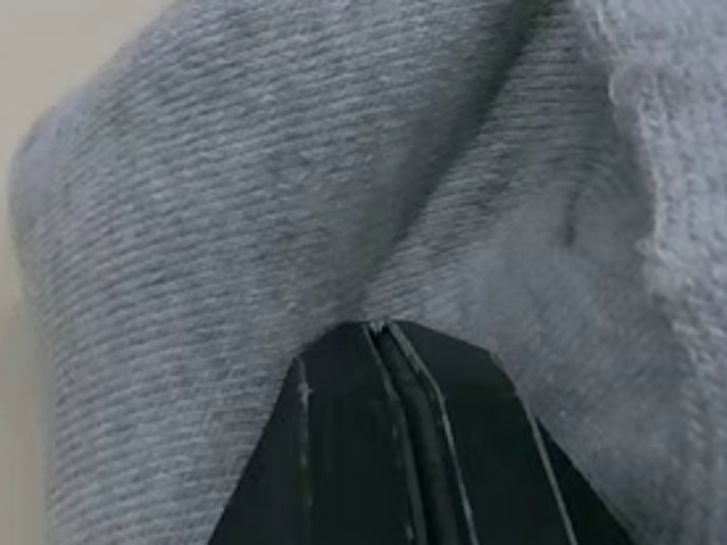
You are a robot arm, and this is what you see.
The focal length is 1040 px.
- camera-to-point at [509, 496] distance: 66 mm
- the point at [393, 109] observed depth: 94 mm
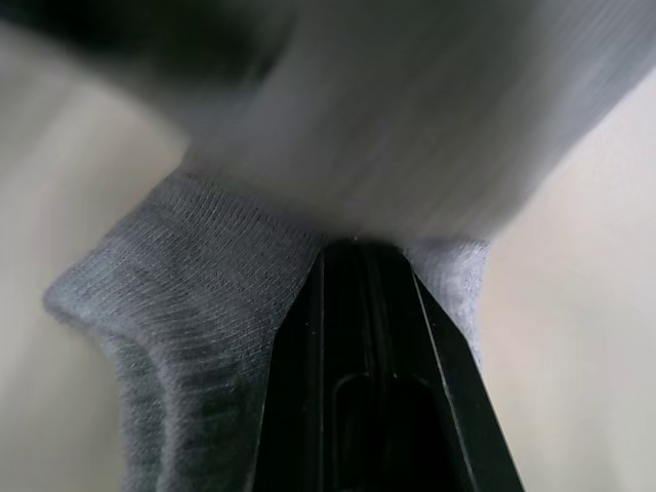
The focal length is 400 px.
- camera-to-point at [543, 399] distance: 89 mm
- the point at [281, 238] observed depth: 90 mm
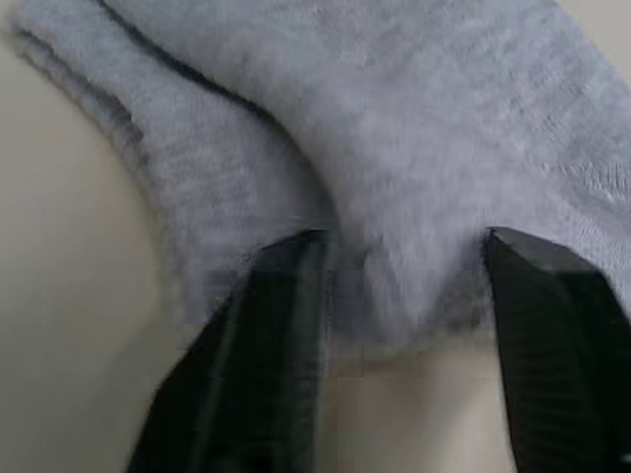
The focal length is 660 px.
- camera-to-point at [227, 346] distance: 68 mm
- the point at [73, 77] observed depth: 127 mm
